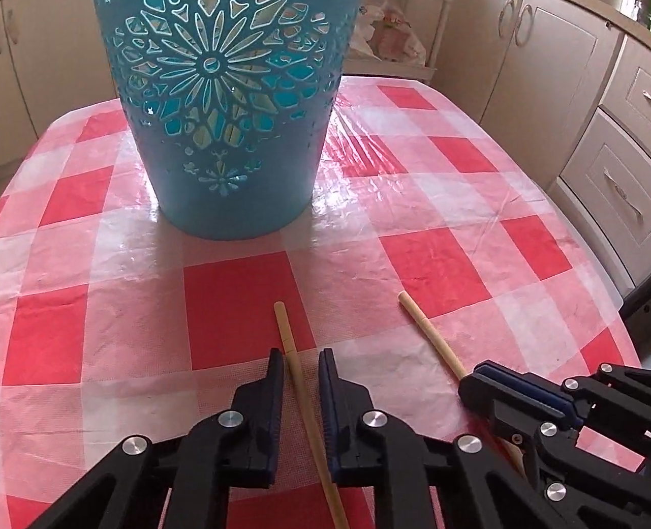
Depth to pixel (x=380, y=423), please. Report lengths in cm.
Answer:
about 7.6 cm
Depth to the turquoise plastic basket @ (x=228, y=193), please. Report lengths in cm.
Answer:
about 13.7 cm
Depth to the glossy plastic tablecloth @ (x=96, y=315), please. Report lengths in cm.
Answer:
about 12.3 cm
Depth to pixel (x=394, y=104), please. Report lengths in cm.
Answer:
about 30.9 cm
